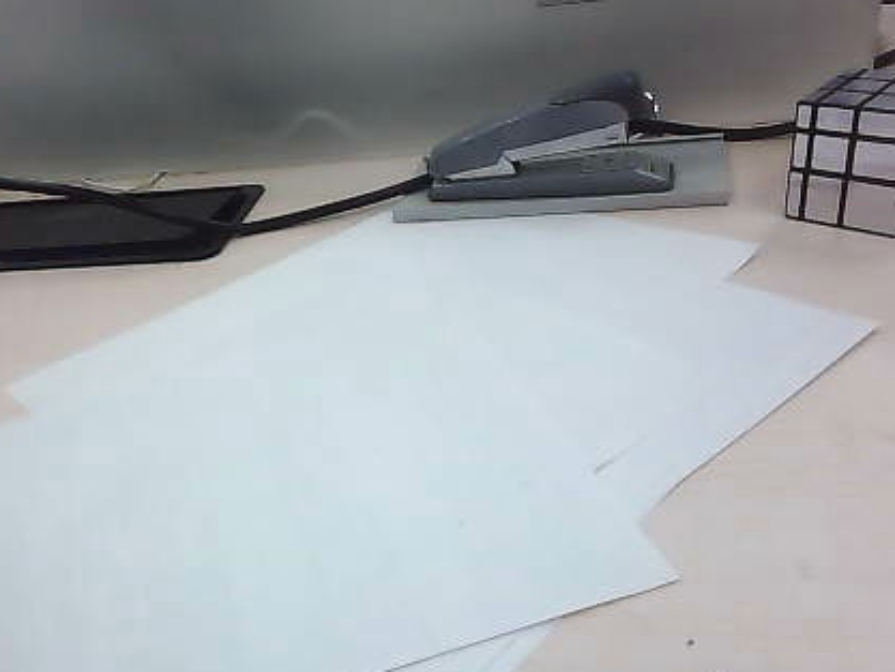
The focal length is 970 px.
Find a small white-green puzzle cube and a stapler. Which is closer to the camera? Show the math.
Small white-green puzzle cube: at (878, 134), depth ≈ 43.5 cm
Stapler: at (563, 155), depth ≈ 54.2 cm
Comparison: 43.5 < 54.2
Closer to the camera: small white-green puzzle cube
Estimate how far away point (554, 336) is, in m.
0.427
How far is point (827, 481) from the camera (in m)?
0.321
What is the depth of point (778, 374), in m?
0.376
